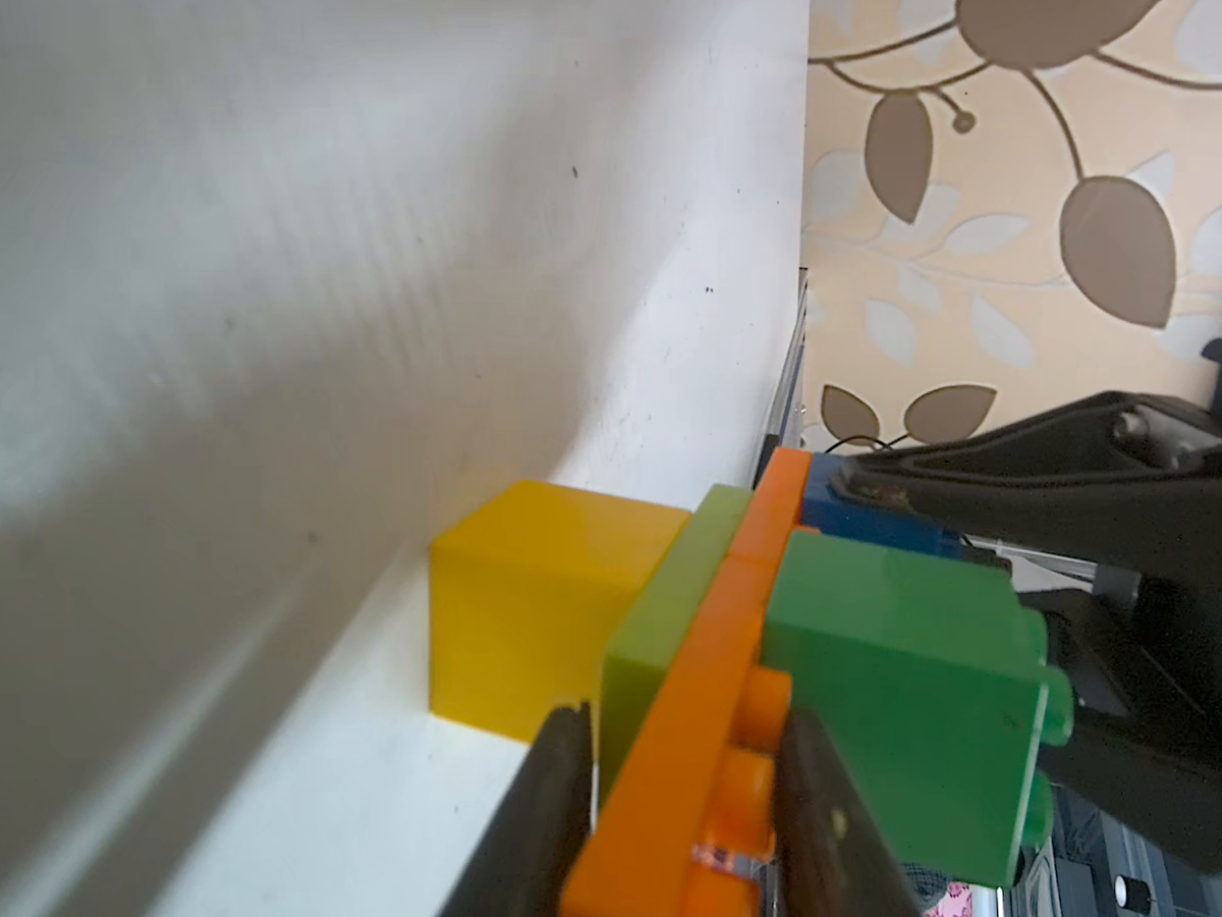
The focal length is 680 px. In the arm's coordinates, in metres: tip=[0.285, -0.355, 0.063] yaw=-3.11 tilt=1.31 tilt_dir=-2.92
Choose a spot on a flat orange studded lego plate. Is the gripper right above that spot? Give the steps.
Flat orange studded lego plate: pixel (724, 628)
Spot straight below the gripper: (386, 677)
Error right in the image ≈ 0.005 m
Error up in the image ≈ 0.016 m
Image right, in the arm's axes = (cos(yaw), sin(yaw)) = (cos(-3.11), sin(-3.11)) = (-1.000, -0.032)
Image up, in the arm's axes = (-sin(yaw), cos(yaw)) = (0.032, -1.000)
Move = error right × image right + error up × image up = 0.005 × (-1.000, -0.032) + 0.016 × (0.032, -1.000) = (-0.004, -0.016) m
Goal = tip + move = (0.285, -0.355) + (-0.004, -0.016) = (0.281, -0.371) m
Length of the move = √((-0.004)² + (-0.016)²) = 0.016 m
Lined up (within 0.02 m)? 0.016 < 0.02, so yes
